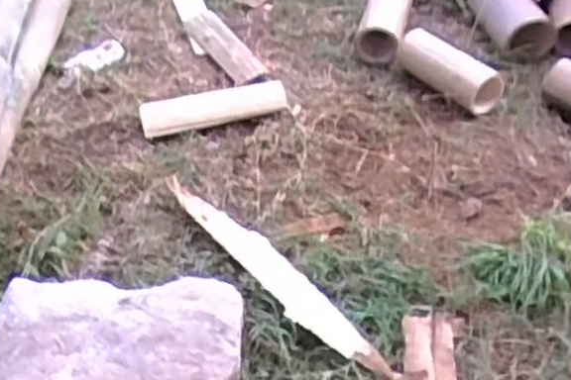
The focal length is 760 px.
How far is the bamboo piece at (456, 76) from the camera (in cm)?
105.9
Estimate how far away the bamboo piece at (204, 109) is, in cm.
103.5
